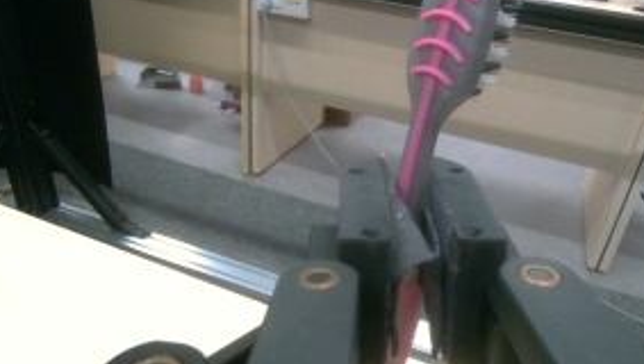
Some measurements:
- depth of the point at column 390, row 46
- 1.32m
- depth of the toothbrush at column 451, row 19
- 0.09m
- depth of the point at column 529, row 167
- 1.95m
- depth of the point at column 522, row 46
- 1.17m
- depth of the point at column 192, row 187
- 1.64m
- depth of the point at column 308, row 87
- 1.49m
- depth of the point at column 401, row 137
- 2.05m
